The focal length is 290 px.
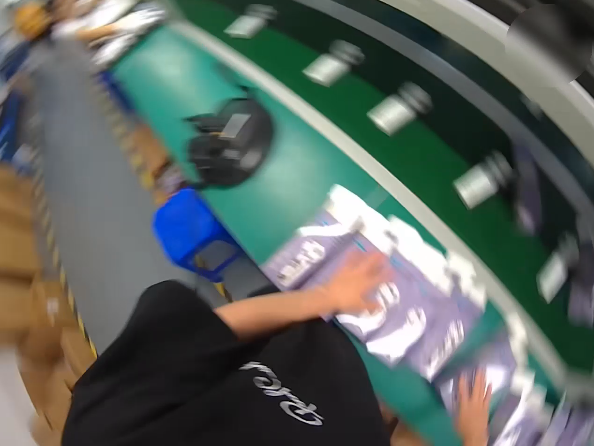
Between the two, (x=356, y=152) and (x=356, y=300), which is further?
(x=356, y=152)

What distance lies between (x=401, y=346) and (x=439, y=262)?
0.689 ft

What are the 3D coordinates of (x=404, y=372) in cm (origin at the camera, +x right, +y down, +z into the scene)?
(23.2, 32.2, 53.0)

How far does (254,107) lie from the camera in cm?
77.1

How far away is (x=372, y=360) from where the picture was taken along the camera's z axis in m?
0.54

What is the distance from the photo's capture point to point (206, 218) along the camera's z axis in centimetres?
119.9

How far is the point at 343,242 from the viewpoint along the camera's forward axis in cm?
60.2

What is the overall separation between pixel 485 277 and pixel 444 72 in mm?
630

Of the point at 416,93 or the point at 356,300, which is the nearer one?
the point at 356,300

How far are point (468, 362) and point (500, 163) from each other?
0.49 meters

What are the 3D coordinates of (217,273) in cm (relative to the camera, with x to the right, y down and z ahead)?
(-42.1, 27.5, 149.1)

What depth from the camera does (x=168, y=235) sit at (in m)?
1.17

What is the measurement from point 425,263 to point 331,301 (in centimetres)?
24.9

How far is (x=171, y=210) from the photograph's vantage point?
1.19 meters

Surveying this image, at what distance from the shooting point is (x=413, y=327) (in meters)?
0.54

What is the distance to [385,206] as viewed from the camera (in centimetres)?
66.7

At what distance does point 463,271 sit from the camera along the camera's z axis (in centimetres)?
56.9

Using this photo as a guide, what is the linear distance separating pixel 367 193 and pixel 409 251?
0.17 metres

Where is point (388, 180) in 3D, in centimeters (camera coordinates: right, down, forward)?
(22.2, -10.1, 66.8)

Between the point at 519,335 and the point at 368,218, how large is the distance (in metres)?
0.48
